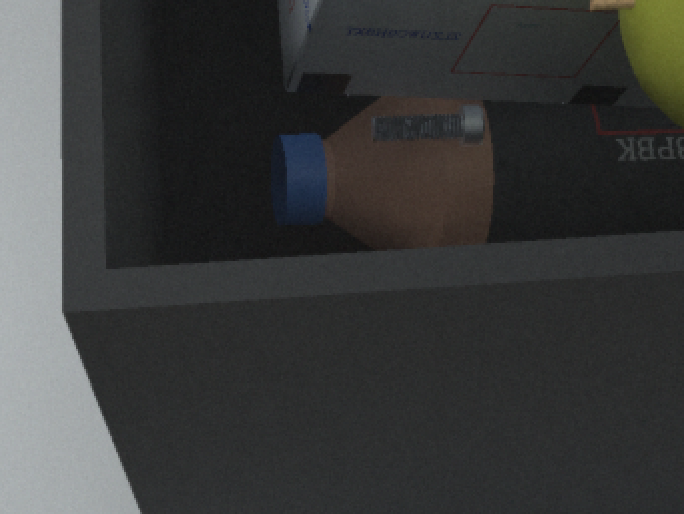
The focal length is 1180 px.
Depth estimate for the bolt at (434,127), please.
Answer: ~14.2 inches.
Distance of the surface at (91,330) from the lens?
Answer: ~8.5 inches.
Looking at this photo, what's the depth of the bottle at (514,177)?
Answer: ~14.7 inches.
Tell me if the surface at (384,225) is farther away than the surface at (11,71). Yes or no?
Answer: No.
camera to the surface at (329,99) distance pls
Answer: ~19.1 inches.
